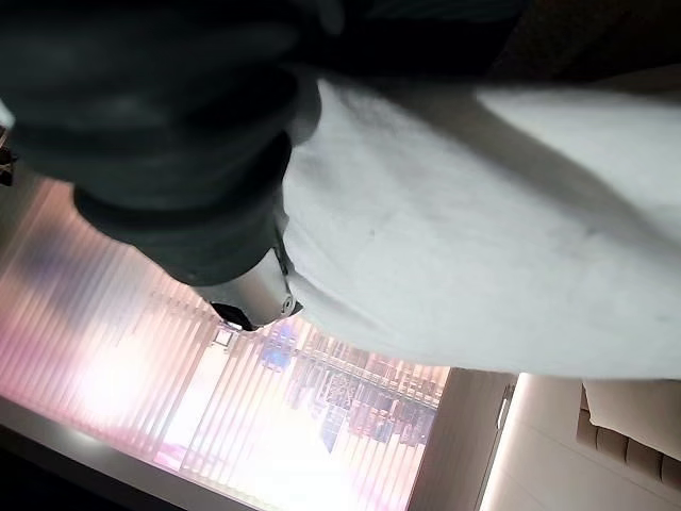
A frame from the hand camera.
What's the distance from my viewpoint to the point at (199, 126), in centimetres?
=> Looks like 7.2 cm.
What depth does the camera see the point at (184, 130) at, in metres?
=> I'd say 0.070 m.
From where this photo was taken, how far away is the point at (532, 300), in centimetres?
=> The point at (532, 300) sits about 10.6 cm away.
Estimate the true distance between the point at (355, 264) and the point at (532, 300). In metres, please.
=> Roughly 0.057 m.
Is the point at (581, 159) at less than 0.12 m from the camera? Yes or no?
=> yes
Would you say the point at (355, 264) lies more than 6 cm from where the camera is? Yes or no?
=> yes
